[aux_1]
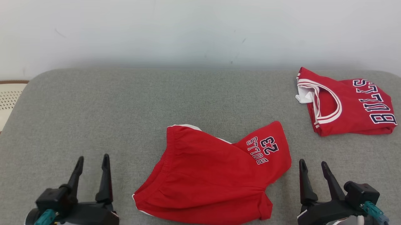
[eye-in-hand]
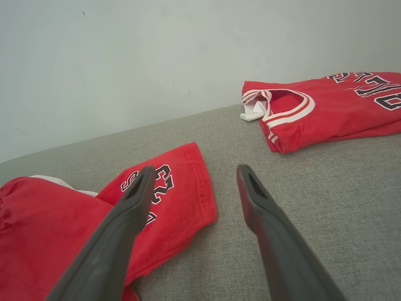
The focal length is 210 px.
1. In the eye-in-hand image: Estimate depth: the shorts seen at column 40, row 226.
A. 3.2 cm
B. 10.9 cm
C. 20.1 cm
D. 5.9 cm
C.
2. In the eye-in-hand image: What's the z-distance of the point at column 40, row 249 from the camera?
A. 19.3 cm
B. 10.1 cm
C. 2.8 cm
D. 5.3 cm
A.
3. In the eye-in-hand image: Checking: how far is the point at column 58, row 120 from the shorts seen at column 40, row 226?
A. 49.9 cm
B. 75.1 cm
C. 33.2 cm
A.
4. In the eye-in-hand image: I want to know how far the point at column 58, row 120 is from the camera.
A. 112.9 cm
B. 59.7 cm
B.
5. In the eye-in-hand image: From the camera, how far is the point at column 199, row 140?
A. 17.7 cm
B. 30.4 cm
B.
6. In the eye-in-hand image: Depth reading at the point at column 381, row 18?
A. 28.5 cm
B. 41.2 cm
B.
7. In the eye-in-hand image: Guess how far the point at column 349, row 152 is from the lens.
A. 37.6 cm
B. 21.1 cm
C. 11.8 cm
B.
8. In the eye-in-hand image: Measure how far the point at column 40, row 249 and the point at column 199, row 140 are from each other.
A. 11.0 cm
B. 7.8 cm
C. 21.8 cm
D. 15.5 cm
C.
